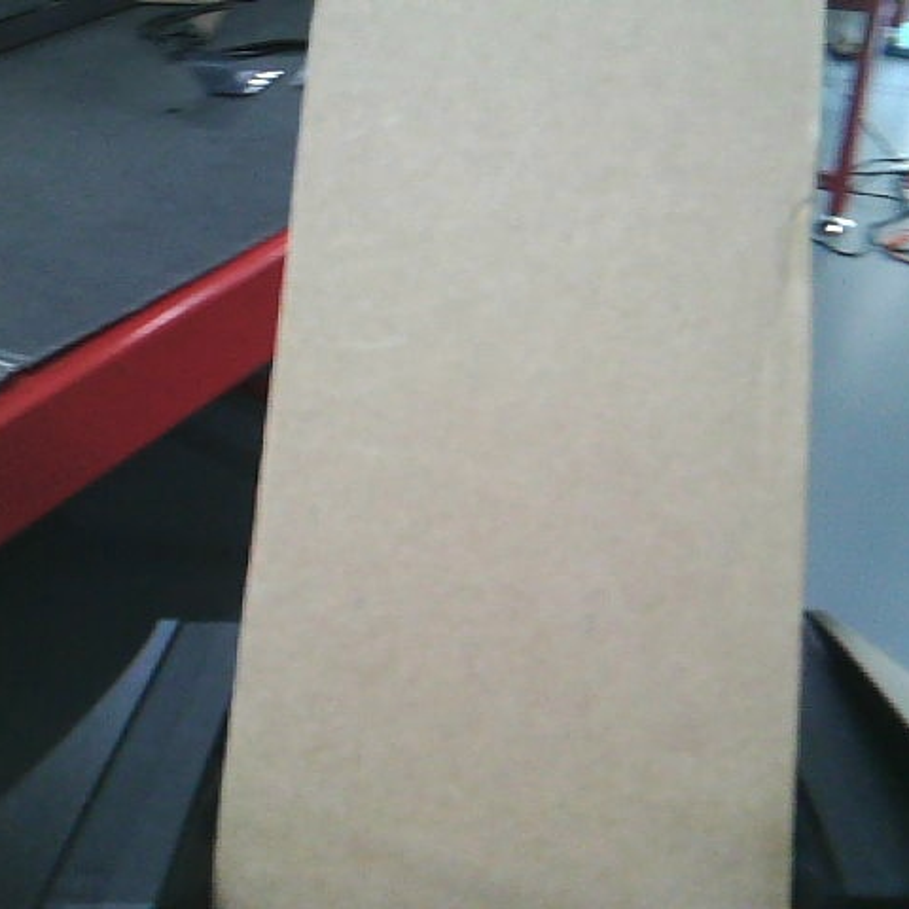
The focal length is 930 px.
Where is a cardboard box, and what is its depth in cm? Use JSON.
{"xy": [538, 377], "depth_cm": 8.5}
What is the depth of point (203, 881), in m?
0.080
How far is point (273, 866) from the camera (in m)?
0.080
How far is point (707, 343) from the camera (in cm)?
8.5
